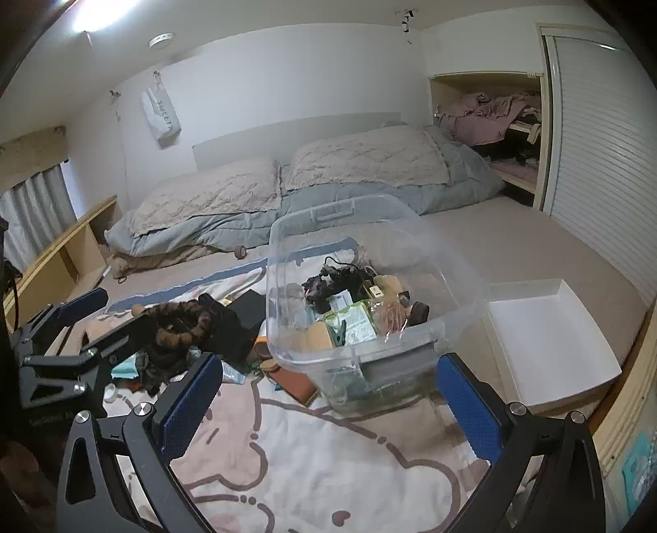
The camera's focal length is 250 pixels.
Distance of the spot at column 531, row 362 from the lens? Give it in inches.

14.1 inches

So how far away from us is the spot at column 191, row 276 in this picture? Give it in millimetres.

795 millimetres

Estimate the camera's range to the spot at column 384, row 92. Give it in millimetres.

1112 millimetres

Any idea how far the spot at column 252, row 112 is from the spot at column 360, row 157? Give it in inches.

25.0 inches

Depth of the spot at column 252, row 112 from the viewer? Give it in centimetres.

103.6 centimetres

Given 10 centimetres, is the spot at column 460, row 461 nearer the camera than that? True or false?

false

